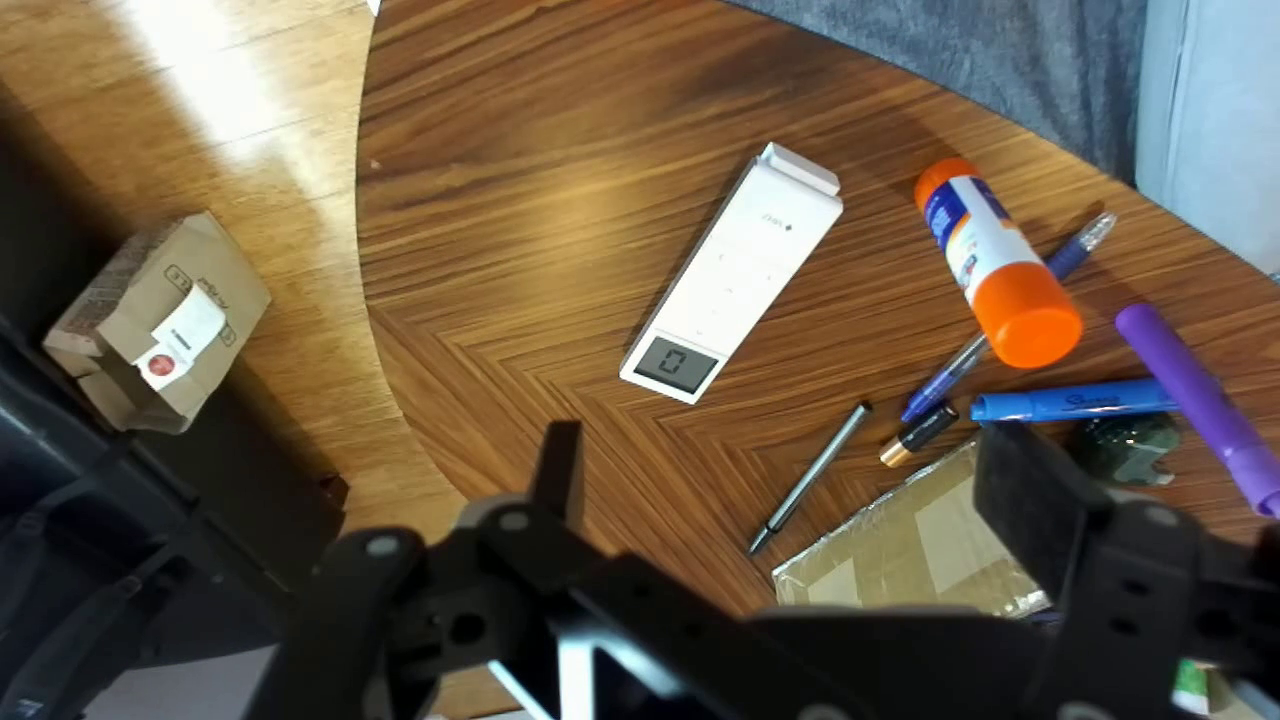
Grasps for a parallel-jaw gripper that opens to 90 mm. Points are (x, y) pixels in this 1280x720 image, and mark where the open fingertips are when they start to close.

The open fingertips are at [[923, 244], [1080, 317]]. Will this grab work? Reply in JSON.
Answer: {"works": true}

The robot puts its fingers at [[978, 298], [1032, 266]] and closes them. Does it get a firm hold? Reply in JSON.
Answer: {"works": false, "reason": "too_narrow"}

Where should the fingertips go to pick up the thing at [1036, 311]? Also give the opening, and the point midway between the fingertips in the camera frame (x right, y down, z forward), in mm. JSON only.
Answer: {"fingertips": [[940, 318], [1074, 244]], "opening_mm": 49, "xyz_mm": [128, -29, 261]}

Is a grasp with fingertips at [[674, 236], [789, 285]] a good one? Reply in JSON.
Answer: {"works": true}

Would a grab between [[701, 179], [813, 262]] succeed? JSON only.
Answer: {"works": true}

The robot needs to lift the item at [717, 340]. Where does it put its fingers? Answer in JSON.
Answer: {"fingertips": [[658, 253], [779, 307]]}

